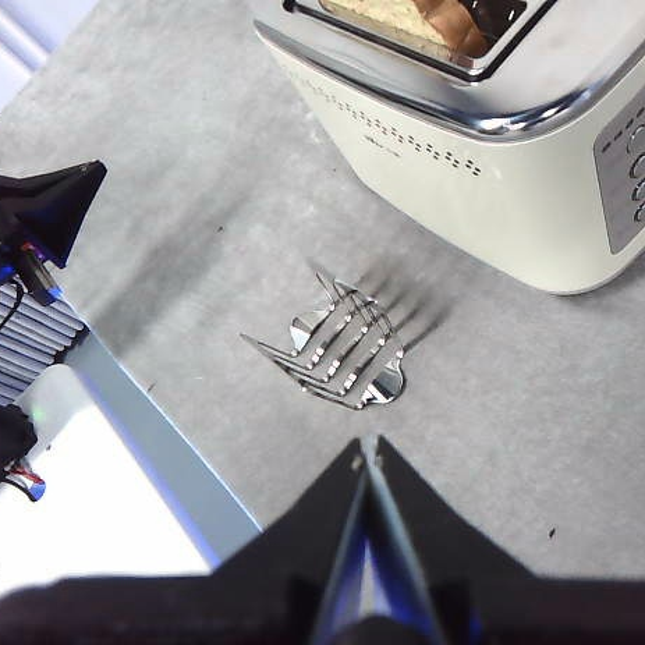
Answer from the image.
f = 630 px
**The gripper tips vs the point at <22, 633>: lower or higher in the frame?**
The gripper tips are higher in the frame.

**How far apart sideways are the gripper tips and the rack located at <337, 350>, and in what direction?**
Should be 2.4cm left.

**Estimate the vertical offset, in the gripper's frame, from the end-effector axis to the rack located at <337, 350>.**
It's 11.3cm down.

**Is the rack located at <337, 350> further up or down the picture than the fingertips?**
The rack located at <337, 350> is further up in the picture.

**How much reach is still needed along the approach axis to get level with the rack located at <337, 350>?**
About 33.5cm.

